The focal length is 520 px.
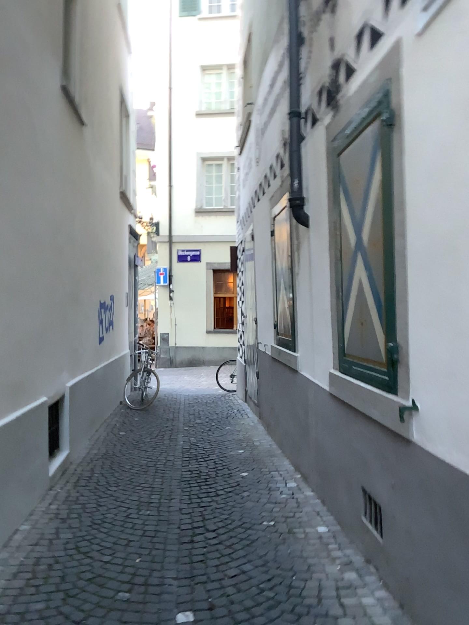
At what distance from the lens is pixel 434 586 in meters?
2.04

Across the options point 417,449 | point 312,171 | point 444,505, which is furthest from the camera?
point 312,171

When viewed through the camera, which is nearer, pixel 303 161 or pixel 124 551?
pixel 124 551

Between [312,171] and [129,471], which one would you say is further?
[129,471]

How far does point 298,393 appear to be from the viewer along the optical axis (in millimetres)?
4562

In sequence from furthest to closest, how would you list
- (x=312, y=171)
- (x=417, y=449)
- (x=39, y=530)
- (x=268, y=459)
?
1. (x=268, y=459)
2. (x=312, y=171)
3. (x=39, y=530)
4. (x=417, y=449)

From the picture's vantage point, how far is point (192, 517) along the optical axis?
11.8 ft

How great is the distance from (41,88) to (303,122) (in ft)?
6.68

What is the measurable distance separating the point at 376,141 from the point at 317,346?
69.0 inches

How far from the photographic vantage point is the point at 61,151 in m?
4.57

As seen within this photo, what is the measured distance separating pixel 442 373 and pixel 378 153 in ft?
3.89

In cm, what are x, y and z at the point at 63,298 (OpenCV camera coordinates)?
(-152, -7, 464)

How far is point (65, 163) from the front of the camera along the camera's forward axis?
4.73 meters

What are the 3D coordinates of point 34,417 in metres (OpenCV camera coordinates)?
(-1.37, 0.77, 3.57)

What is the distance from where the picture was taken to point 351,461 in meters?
3.15

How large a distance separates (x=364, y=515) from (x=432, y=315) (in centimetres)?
140

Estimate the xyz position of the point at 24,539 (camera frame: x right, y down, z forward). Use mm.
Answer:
(-1262, 1413, 3137)

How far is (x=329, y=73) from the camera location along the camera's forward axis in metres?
3.43

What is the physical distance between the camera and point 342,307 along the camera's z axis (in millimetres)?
3328

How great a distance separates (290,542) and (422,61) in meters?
2.69

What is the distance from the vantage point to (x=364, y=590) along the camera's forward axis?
2582mm

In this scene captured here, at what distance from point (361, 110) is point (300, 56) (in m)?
1.37

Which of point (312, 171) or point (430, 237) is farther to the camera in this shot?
point (312, 171)
